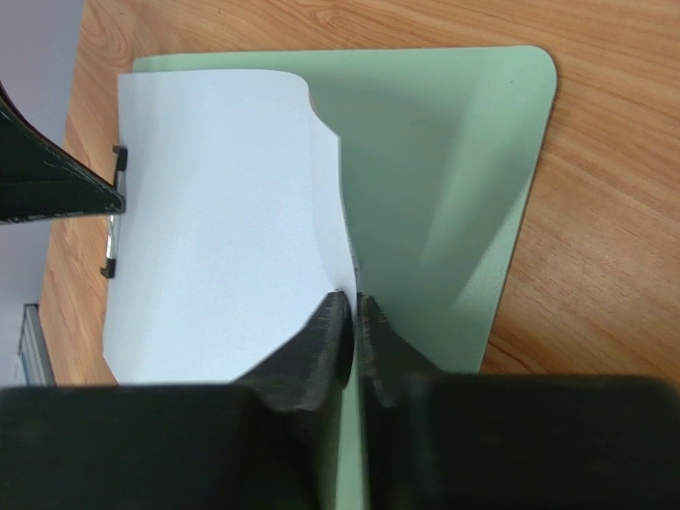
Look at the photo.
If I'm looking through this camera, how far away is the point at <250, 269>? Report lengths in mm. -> Maybe 211 mm.
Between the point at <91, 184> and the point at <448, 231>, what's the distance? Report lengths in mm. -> Approximately 264 mm.
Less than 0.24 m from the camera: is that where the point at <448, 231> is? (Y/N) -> Y
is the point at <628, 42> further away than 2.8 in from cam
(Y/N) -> Y
